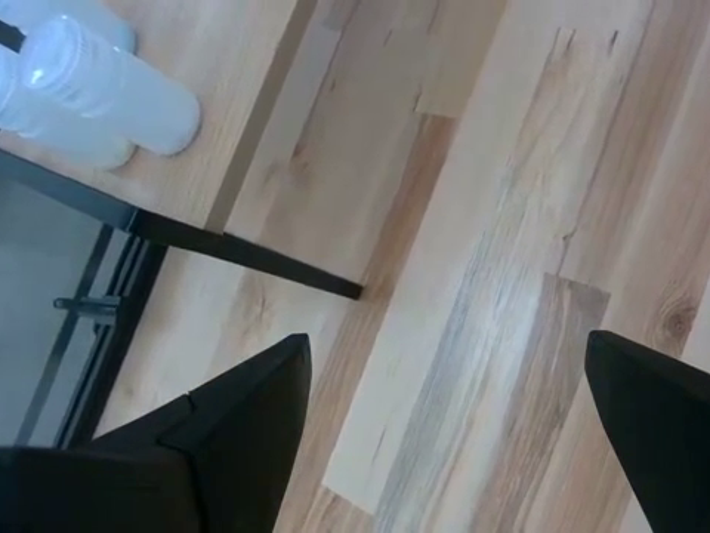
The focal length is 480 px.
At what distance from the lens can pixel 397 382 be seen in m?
0.319

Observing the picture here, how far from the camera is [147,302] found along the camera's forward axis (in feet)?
1.480

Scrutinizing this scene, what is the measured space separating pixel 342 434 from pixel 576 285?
18.4cm

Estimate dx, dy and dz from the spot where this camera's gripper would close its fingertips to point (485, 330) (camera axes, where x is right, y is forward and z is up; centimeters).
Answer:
(6.2, 18.9, -2.1)

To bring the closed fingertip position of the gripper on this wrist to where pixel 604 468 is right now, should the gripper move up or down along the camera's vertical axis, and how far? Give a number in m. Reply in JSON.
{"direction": "down", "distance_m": 0.092}

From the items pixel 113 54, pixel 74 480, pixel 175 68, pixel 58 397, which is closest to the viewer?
pixel 74 480

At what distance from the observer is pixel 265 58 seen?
0.224m

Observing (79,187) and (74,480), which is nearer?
(74,480)

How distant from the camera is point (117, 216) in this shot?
0.639 feet

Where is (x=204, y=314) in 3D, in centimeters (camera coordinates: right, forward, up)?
(-12.4, 41.5, -4.0)

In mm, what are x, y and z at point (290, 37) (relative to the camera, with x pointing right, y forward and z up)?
(-29, 225, 106)

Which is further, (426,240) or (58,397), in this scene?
(58,397)

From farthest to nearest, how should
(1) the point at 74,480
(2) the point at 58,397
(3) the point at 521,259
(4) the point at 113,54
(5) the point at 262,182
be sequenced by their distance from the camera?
(2) the point at 58,397, (5) the point at 262,182, (3) the point at 521,259, (4) the point at 113,54, (1) the point at 74,480

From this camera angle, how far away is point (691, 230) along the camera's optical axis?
25.0 cm

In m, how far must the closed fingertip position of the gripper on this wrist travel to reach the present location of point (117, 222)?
0.147

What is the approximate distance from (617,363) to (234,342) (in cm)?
34.2

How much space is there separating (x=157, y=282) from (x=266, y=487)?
0.401 m

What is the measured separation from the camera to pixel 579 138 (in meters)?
0.290

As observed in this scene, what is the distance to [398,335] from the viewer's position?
32.5 cm

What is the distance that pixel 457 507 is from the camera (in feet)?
0.933

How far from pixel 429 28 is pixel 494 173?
13.3 centimetres

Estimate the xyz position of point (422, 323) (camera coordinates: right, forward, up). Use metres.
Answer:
(0.046, 0.318, -0.038)

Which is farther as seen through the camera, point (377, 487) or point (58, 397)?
point (58, 397)

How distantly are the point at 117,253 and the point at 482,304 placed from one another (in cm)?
34.5

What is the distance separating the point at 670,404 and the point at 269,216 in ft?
1.166

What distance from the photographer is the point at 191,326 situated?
1.376ft

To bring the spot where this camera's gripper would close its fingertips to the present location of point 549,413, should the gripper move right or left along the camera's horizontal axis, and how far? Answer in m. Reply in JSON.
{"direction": "right", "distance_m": 0.093}
